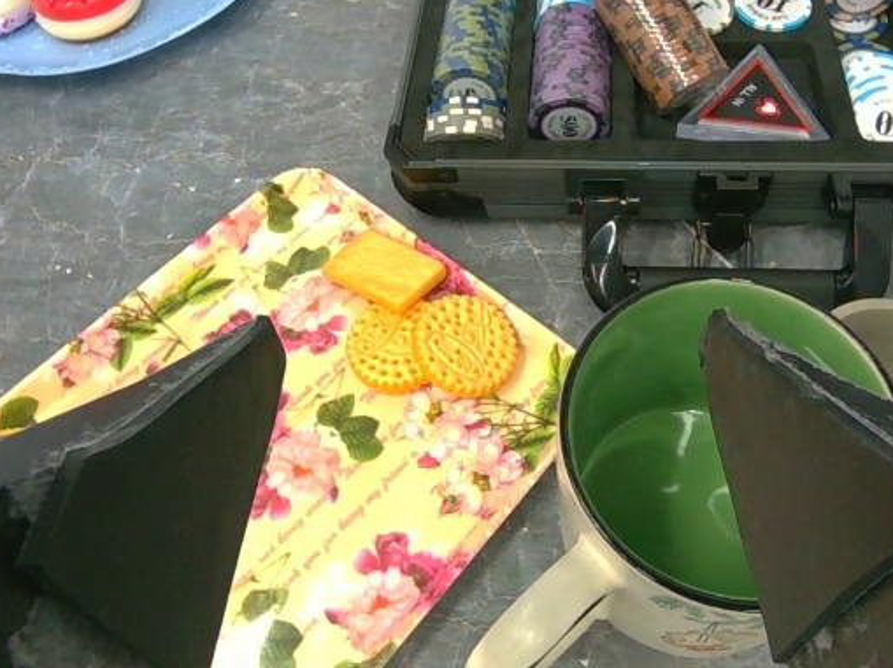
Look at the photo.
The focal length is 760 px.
Please identify whether the case @ (642, 176) or the green-lined mug is farther from the gripper's fingertips. Answer in JSON.
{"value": "case"}
So to get the green-lined mug to the yellow biscuit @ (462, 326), are we moving it closer to the camera or farther from the camera? Answer in JSON.
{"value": "farther"}
The gripper won't move. Which way, right or left in this image, does the tray @ (385, 509) have to travel to get in line with it? Answer in JSON.
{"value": "right"}
In the photo, does the case @ (642, 176) lie right or left of the yellow biscuit? Answer in JSON.
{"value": "right"}
Depth check: is the green-lined mug closer to or farther from the camera than the tray @ (385, 509) is? Answer closer or farther. Answer in JSON.
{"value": "closer"}
